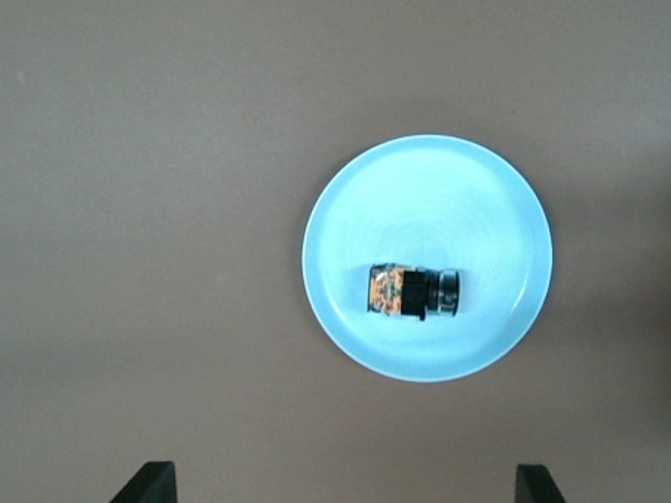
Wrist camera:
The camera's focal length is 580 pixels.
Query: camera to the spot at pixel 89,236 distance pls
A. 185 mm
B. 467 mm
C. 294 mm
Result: B
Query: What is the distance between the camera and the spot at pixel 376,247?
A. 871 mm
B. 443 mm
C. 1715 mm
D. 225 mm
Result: B
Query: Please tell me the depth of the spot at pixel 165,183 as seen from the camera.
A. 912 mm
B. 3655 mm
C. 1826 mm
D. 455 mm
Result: D
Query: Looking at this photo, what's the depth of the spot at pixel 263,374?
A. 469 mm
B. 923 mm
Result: A
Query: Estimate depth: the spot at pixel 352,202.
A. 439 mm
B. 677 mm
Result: A
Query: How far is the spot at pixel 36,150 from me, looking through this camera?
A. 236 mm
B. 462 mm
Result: B
